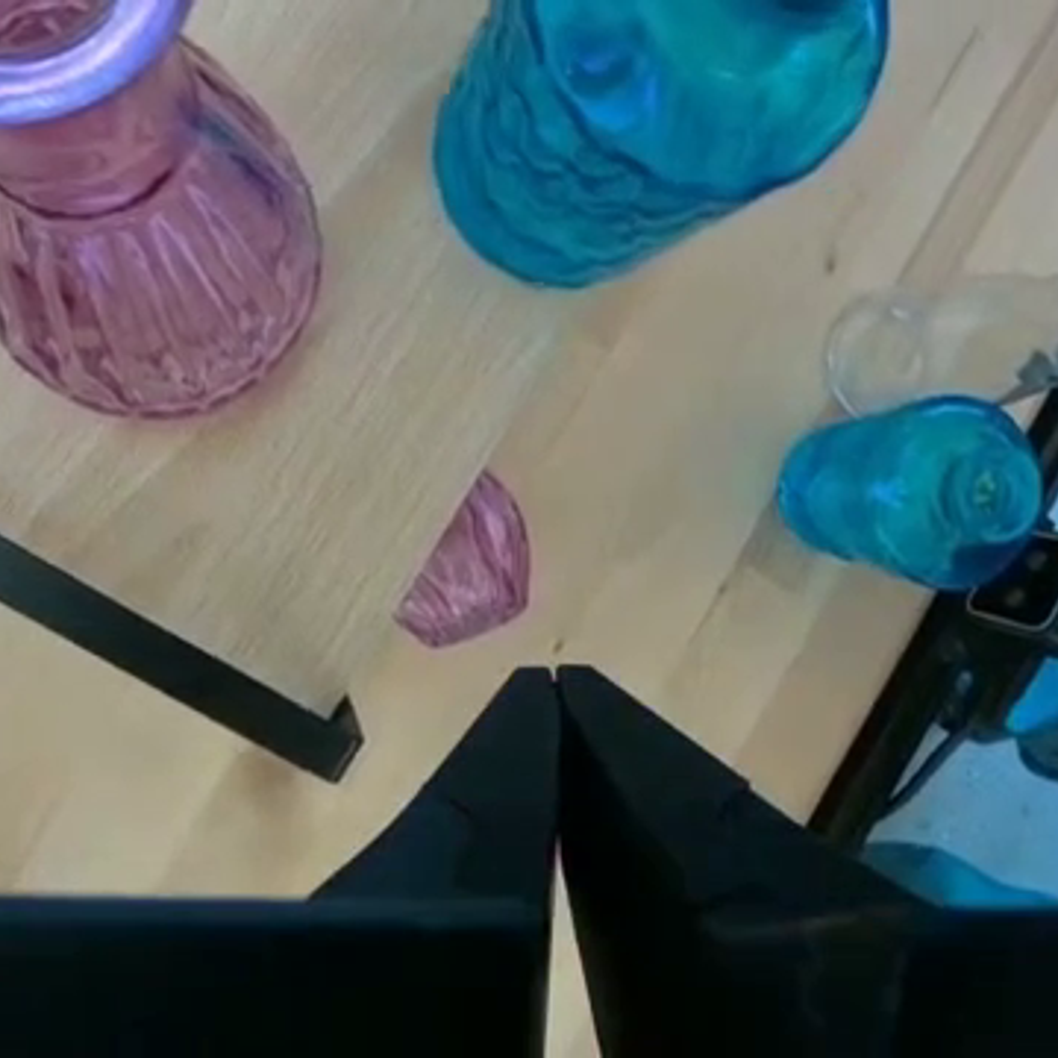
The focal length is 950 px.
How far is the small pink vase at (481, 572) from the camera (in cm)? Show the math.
Physical size ≈ 5.7 cm
Opposite edges: (438, 645), (521, 509)
Size in pixels = √((521 − 438)² + (645 − 509)²) = 159 px
Depth = focal length × physical size / size in pixels = 950 × 5.7 / 159 = 34.1 cm
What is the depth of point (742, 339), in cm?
39.9
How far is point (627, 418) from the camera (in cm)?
39.1
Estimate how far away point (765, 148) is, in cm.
14.0
